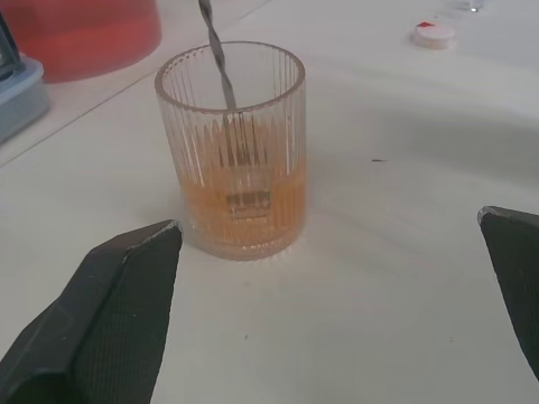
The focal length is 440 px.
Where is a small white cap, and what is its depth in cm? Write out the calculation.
Position in the image: (429, 36)
Opposite edges: (415, 33), (453, 38)
Size in the image = sqrt((453 - 415)**2 + (38 - 33)**2) = 38 px
True size ~ 3.5 cm
Depth = focal length * true size / size in the image = 440 * 3.5 / 38 = 40.5 cm
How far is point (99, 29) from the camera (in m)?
0.373
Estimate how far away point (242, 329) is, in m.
0.202
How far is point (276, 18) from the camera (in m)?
0.478
